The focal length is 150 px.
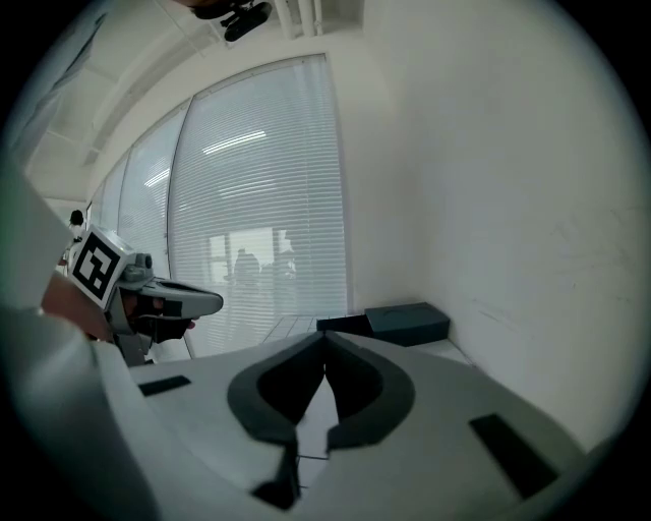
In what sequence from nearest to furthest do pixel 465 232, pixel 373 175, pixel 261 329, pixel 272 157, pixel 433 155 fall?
1. pixel 465 232
2. pixel 433 155
3. pixel 373 175
4. pixel 272 157
5. pixel 261 329

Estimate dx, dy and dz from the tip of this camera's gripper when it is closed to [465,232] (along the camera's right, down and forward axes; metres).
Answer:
(0.358, -0.119, 0.200)

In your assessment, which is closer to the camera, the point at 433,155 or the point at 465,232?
the point at 465,232

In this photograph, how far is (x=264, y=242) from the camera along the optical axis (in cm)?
66.9

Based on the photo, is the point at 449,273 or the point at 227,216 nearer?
the point at 449,273

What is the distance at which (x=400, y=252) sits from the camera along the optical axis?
0.579 meters

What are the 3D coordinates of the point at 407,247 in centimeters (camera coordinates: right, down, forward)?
(32.5, -4.4, 57.3)

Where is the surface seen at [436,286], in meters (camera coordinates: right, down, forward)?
(0.367, 0.092, 0.442)

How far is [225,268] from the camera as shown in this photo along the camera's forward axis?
691 mm

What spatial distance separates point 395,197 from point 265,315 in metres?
0.781

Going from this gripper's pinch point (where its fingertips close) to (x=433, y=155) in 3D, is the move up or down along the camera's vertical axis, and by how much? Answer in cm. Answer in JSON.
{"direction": "up", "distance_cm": 38.1}

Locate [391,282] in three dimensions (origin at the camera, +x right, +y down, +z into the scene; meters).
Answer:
(0.263, 0.096, 0.592)

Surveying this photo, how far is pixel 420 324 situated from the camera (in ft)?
1.216

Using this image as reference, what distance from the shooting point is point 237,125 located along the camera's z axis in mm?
620

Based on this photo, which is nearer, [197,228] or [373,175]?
[373,175]

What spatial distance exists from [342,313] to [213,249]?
28.17 inches

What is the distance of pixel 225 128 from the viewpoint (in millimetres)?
624

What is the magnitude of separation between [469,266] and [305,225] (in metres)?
0.587

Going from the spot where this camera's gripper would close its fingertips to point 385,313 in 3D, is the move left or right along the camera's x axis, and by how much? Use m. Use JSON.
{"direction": "right", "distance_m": 0.197}

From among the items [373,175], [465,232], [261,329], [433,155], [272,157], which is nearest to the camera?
[465,232]

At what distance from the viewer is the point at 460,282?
0.333 m

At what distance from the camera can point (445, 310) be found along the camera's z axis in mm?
393

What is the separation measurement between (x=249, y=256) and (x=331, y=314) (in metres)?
0.461

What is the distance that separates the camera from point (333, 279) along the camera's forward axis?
65.1 centimetres

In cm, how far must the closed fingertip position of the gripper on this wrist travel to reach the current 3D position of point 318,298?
57.1

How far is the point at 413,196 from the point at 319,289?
553 mm

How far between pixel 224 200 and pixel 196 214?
0.656ft
